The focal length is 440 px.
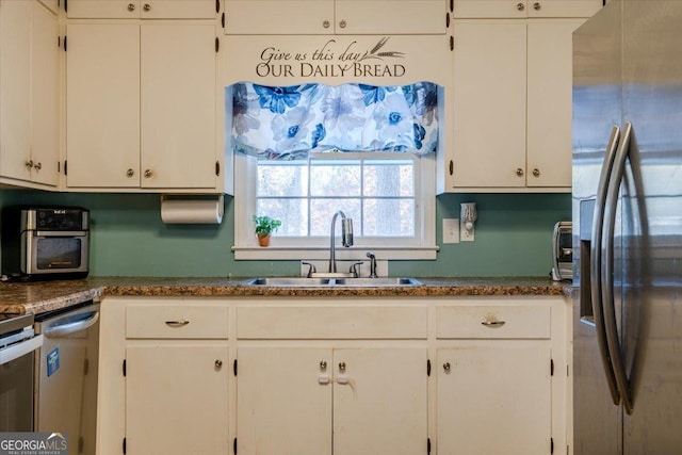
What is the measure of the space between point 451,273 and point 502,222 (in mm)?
406

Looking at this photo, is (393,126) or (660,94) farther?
(393,126)

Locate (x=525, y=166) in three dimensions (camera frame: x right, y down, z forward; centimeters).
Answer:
(91, -30, 214)

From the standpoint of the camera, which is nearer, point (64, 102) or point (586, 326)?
point (586, 326)

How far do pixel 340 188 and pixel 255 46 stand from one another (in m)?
0.87

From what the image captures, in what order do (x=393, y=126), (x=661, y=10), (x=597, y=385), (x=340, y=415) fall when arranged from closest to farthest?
(x=661, y=10) < (x=597, y=385) < (x=340, y=415) < (x=393, y=126)

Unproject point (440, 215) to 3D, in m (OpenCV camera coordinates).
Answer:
(0.56, -0.07, 2.46)

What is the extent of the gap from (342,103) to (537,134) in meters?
1.00

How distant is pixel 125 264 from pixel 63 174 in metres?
0.57

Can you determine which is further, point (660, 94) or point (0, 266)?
point (0, 266)

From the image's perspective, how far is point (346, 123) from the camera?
7.70ft

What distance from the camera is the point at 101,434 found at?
184cm

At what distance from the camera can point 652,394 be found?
0.94 m

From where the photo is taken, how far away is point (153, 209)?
2430 millimetres

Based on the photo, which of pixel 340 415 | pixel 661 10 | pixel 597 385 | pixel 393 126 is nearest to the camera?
pixel 661 10

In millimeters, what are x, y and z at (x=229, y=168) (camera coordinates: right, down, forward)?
(-584, -307, 2291)

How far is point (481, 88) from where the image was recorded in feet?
7.02

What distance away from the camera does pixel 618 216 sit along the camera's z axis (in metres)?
1.04

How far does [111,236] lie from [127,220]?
0.41 ft

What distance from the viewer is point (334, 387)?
184cm

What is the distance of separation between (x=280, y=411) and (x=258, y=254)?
0.89m

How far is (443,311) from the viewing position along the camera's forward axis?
6.16 ft

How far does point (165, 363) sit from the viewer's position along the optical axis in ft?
6.08
